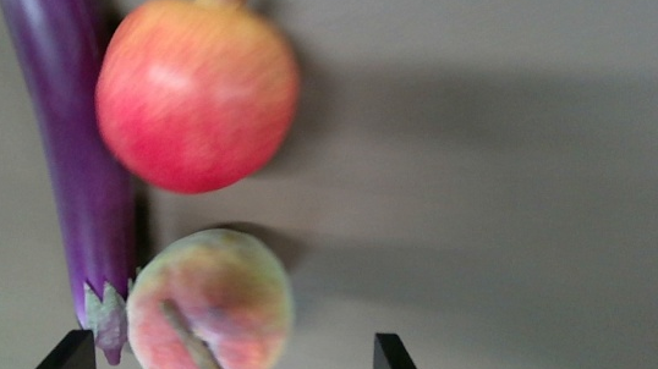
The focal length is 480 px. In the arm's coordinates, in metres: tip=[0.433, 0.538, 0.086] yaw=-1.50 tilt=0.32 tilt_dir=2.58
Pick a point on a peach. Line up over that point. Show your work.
Peach: at (210, 303)
Spot straight below the gripper: (263, 273)
Error right in the image ≈ -0.019 m
Error up in the image ≈ -0.007 m
Image right, in the arm's axes = (cos(yaw), sin(yaw)) = (cos(-1.50), sin(-1.50)) = (0.071, -0.997)
Image up, in the arm's axes = (-sin(yaw), cos(yaw)) = (0.997, 0.071)
Move = error right * image right + error up * image up = -0.019 * (0.071, -0.997) + (-0.007) * (0.997, 0.071) = (-0.008, 0.018) m
Target = tip + move = (0.433, 0.538) + (-0.008, 0.018) = (0.425, 0.556) m
Distance to move = sqrt((-0.008)^2 + 0.018^2) = 0.01970 m
Lined up before moving (within 0.02 m)? 0.01970 < 0.02, so yes
